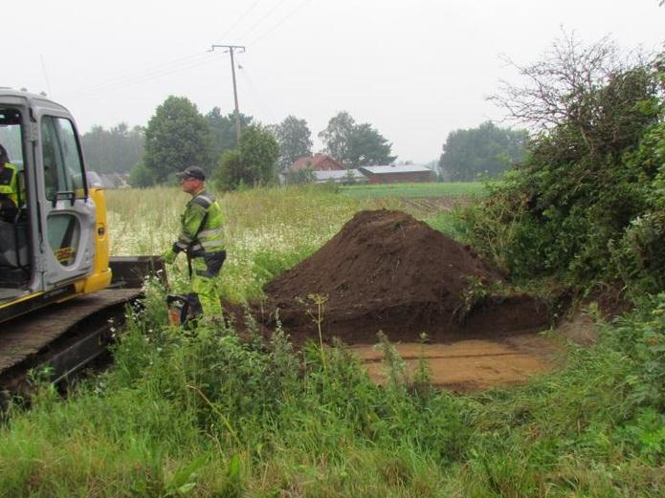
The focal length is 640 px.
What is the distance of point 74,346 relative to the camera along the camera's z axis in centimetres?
550

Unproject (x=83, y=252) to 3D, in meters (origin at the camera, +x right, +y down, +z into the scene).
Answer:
(-2.26, 0.04, 5.93)

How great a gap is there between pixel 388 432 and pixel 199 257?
354 centimetres

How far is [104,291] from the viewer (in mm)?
6927

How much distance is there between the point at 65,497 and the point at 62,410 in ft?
3.52

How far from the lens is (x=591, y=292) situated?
7947 mm

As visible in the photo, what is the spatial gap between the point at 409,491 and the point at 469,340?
5.22 m

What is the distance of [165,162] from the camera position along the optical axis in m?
50.4

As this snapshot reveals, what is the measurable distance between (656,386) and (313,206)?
13.0 meters

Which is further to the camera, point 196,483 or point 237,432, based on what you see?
point 237,432

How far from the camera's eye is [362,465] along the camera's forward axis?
3.60 m

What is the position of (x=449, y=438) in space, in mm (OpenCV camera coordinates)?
(755, 1223, 4123)

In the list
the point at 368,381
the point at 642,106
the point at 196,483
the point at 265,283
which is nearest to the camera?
the point at 196,483

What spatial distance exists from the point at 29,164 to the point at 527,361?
5.27m

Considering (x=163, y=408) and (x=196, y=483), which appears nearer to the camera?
(x=196, y=483)

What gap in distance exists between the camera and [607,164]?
862 cm

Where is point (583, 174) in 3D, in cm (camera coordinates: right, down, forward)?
(347, -103, 879)

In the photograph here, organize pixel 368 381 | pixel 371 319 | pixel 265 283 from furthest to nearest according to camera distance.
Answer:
pixel 265 283, pixel 371 319, pixel 368 381

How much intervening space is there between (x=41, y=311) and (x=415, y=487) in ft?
12.7

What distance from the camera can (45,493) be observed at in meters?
3.51

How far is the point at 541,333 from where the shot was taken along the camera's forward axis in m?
8.13

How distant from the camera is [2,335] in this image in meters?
5.05

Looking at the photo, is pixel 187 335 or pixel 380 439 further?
pixel 187 335
